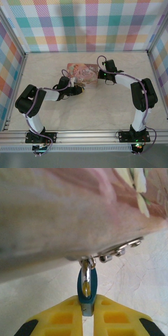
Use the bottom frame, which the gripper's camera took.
Fingertips to the padlock at (88, 284), what's the distance? A rough figure will do.
3 cm

